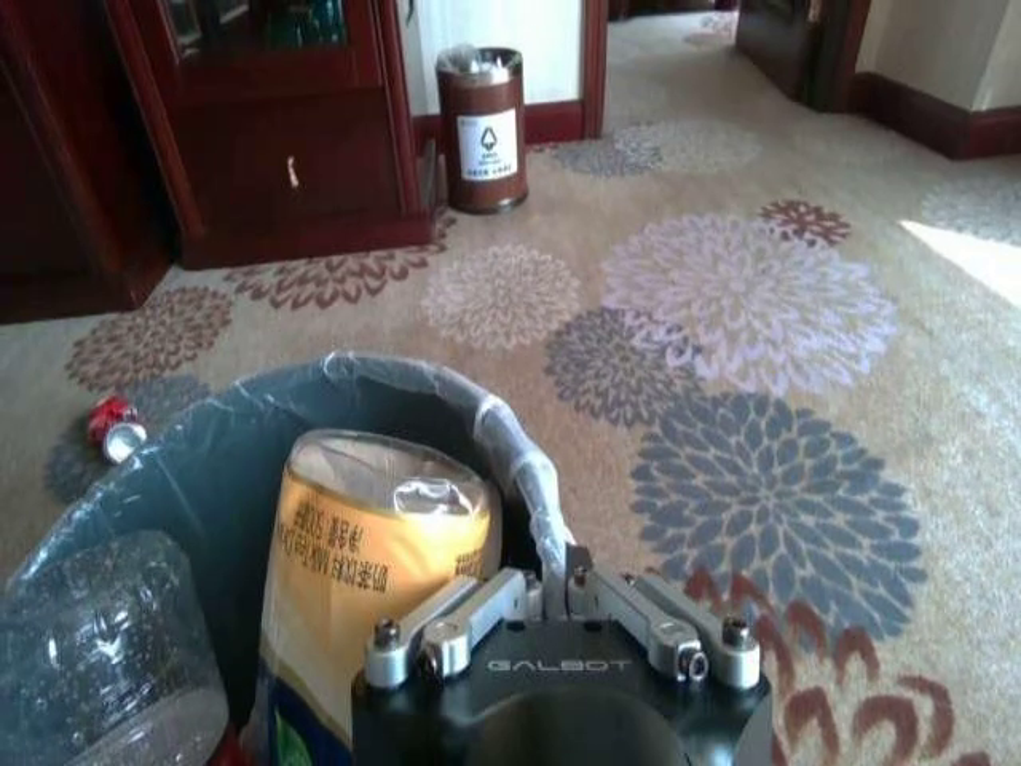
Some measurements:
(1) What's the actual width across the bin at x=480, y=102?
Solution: ~0.20 m
